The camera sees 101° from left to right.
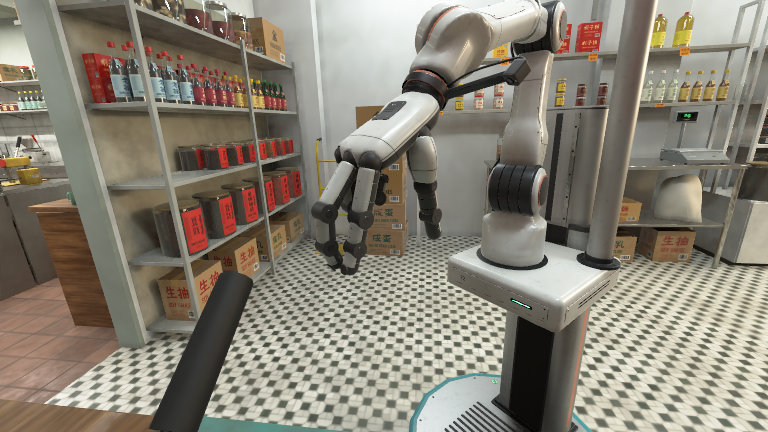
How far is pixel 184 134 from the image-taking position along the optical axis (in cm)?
230.3

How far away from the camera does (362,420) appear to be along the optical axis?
1441 millimetres

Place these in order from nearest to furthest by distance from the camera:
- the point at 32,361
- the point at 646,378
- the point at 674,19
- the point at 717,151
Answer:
1. the point at 646,378
2. the point at 32,361
3. the point at 717,151
4. the point at 674,19

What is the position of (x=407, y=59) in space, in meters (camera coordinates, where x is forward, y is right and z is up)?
(3.249, 0.238, 1.585)

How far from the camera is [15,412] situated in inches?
20.38

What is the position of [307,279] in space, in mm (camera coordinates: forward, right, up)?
(2777, -662, -550)

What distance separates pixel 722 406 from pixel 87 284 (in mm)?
3559

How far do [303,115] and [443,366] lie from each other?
2.78 meters

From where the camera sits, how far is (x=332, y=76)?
133.61 inches

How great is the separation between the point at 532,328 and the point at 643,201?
3099mm

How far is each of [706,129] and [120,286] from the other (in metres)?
4.91

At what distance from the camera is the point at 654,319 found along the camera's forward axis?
6.838ft

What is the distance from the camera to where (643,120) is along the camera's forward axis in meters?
3.01

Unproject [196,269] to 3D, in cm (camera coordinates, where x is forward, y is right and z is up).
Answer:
(211.7, -123.8, -35.3)

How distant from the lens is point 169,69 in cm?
184.0

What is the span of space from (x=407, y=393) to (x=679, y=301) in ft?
6.94

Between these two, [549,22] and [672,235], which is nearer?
[549,22]

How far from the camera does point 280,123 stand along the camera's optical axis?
3.47 meters

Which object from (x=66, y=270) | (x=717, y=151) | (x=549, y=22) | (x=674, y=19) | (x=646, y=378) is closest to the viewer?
(x=549, y=22)

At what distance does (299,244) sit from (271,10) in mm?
2393

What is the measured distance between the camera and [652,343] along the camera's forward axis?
6.124 ft

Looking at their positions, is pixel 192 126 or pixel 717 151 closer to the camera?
pixel 192 126

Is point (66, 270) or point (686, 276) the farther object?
point (686, 276)
